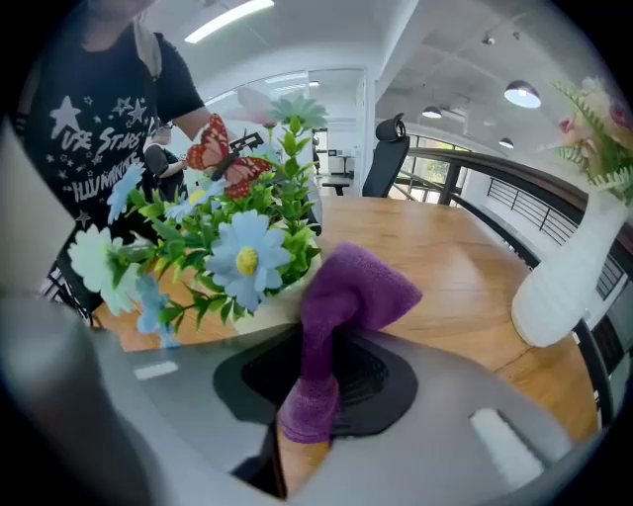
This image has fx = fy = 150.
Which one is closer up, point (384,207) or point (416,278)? point (416,278)
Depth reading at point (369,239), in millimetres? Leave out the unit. 279
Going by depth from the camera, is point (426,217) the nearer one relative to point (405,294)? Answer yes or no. No.
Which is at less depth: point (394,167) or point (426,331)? point (426,331)
